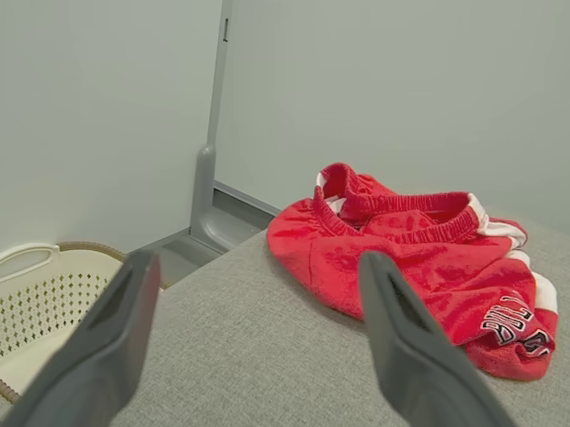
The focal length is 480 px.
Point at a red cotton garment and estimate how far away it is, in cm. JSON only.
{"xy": [452, 248], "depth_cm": 32.6}
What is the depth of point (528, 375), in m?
0.283
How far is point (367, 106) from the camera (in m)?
0.888
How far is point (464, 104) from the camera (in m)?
0.793
